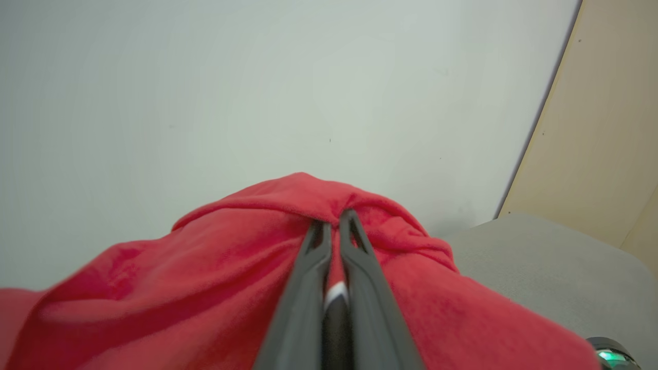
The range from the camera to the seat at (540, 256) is 73 cm.
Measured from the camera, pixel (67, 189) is 39 cm away.
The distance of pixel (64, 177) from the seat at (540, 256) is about 113 cm.
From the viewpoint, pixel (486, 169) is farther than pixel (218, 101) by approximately 75 cm.
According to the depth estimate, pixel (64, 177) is 39 cm from the camera.
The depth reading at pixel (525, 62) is 108 cm.
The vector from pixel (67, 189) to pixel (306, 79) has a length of 49 cm.
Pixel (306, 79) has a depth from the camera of 57 cm.
